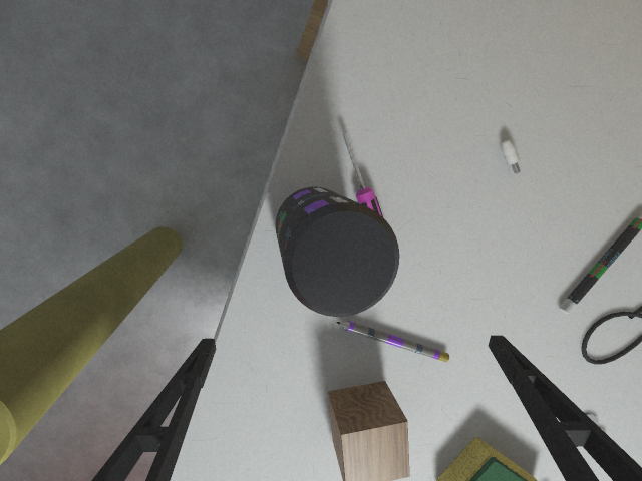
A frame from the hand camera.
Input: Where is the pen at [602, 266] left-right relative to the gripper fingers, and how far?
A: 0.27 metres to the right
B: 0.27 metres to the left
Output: A
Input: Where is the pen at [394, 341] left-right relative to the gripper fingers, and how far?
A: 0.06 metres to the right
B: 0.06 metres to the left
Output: A
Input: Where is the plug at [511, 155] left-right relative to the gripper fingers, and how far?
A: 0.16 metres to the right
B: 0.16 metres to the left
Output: A
